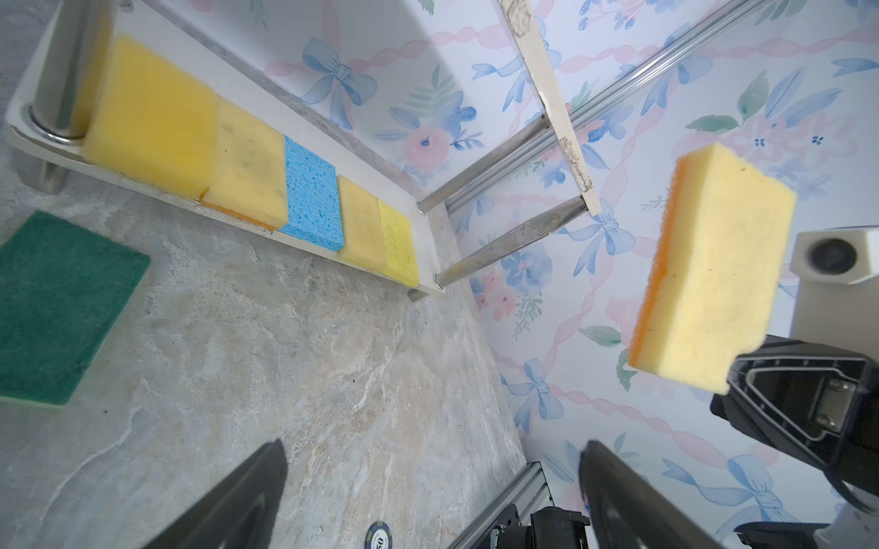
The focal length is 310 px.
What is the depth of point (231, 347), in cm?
30.6
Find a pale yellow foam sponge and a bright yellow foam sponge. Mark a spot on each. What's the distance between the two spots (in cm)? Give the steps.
Pale yellow foam sponge: at (703, 319), depth ≈ 16.3 cm
Bright yellow foam sponge: at (364, 252), depth ≈ 39.6 cm
Difference across the image ≈ 23.8 cm
Depth difference = 39.6 - 16.3 = 23.3 cm
Distance = √(difference across the image² + depth difference²) = √(23.8² + 23.3²) = 33.3 cm
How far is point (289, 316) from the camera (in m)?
0.37
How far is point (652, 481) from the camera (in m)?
0.64
